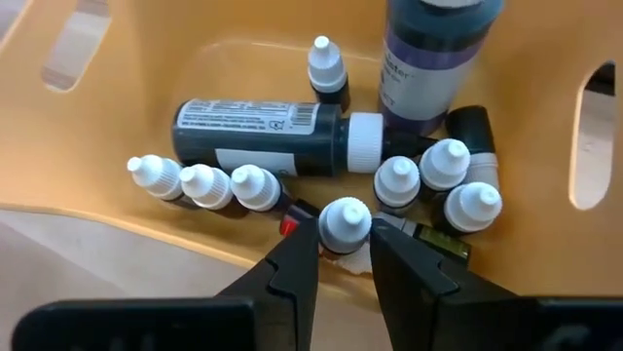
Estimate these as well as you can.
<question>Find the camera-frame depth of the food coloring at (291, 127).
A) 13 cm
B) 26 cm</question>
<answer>A</answer>
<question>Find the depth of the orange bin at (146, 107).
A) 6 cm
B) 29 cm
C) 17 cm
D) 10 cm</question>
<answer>C</answer>
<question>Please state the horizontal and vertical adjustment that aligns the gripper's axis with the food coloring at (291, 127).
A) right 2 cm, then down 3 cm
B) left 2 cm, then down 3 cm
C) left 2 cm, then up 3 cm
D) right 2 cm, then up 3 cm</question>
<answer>C</answer>
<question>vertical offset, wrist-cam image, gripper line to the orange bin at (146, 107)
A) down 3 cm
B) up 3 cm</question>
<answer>B</answer>
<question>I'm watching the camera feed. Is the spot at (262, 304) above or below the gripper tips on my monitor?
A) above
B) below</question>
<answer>B</answer>
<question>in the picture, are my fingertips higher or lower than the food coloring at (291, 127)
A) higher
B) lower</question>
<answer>B</answer>
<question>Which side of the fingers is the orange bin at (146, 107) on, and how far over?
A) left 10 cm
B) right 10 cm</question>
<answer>A</answer>
